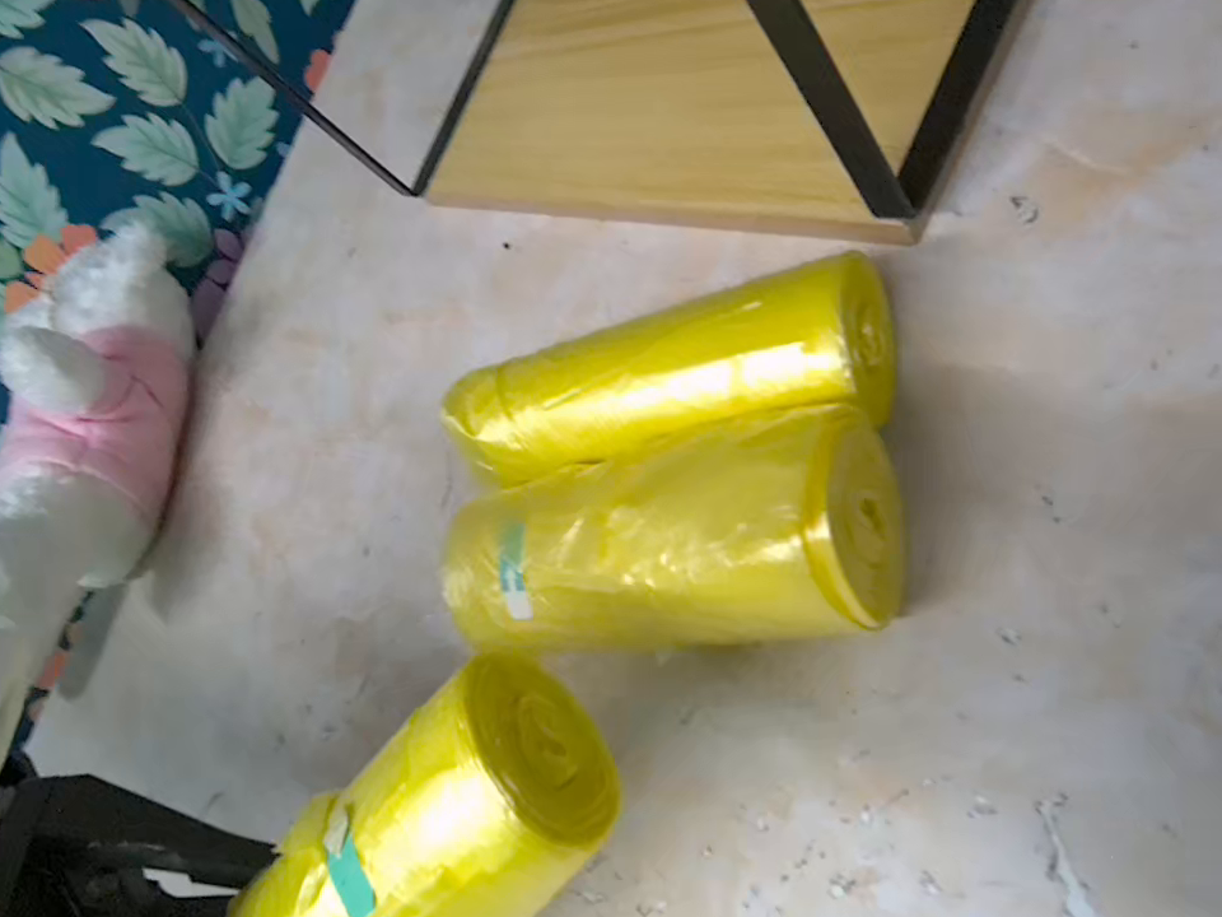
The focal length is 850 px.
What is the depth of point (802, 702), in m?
0.236
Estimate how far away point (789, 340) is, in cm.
22.5
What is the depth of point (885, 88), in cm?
27.3
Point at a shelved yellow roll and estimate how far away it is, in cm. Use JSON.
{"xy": [735, 535], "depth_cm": 20.5}
